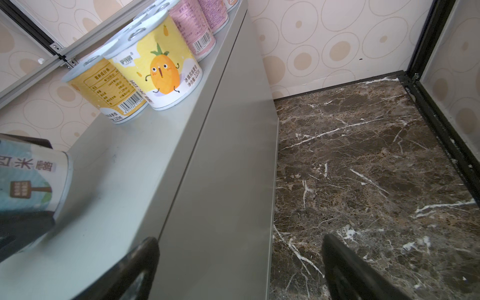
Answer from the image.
Question: How far to the side of the end effector does the yellow pineapple can at (150, 55) lie? Round it.
Answer: Left by 8 centimeters

Question: How much lateral travel brings the tool tip in line with the pink can at (217, 19)? Round it.
Answer: Left by 3 centimeters

Question: To get my fingers lined up with the marble, which way and how far do I move sideways? Round it.
Answer: Right by 30 centimeters

Question: How far forward until the jaws are level with the pink can at (217, 19)? Round it.
Answer: 26 centimeters

Question: Find how much the yellow pineapple can at (150, 55) is above or below the end effector axis, per the wrist camera. Round it.
Answer: Up by 9 centimeters

